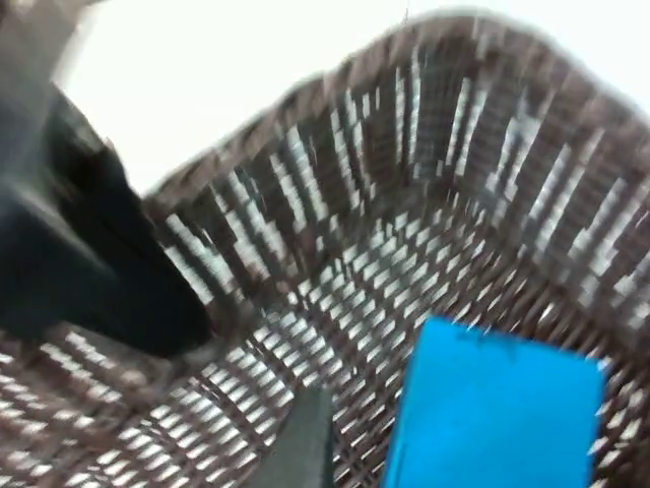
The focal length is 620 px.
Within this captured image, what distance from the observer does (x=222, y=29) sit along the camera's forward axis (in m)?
0.597

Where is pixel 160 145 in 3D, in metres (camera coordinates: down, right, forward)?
(-0.096, -0.136, 0.519)

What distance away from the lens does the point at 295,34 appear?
0.594 meters

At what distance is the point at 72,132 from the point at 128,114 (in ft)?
1.344

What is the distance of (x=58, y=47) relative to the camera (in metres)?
0.151

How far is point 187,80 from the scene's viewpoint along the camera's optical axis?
0.563 metres

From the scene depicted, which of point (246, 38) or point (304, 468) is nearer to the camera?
point (304, 468)

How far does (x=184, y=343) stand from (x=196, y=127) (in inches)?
13.66

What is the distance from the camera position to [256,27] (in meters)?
0.598

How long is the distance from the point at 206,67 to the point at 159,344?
0.415 metres

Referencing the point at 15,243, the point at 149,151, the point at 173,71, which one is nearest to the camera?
the point at 15,243

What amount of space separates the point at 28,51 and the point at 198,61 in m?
0.457

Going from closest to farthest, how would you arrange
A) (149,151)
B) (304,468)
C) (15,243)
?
(304,468) < (15,243) < (149,151)

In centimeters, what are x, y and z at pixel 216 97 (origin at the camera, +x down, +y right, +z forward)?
(-14.6, -9.5, 55.3)

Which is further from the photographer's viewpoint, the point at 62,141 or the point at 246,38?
the point at 246,38

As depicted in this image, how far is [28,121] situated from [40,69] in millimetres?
13

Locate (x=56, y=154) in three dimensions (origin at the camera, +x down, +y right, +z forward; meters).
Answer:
(-0.026, -0.064, 0.149)

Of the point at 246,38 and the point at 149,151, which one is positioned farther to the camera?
the point at 246,38

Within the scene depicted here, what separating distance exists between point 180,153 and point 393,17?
227mm

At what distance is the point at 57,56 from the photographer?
15.0 centimetres

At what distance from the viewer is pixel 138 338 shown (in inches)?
8.15

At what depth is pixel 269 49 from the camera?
584mm

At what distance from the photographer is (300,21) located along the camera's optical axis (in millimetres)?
602
